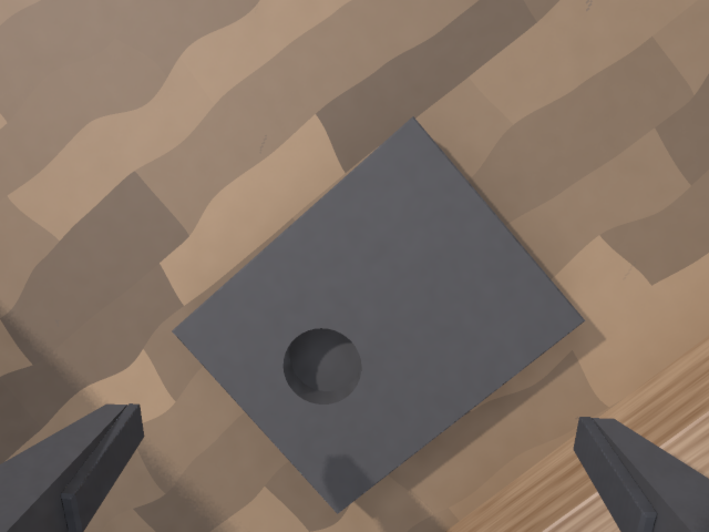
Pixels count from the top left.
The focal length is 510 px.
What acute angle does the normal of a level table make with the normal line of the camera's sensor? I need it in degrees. 8°
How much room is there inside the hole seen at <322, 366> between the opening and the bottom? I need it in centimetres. 1.0 centimetres
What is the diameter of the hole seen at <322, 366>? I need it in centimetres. 2.1 centimetres
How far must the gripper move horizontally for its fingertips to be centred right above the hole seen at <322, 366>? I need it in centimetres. 1.2 centimetres
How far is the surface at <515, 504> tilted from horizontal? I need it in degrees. 90°
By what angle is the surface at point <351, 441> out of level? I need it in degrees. 0°
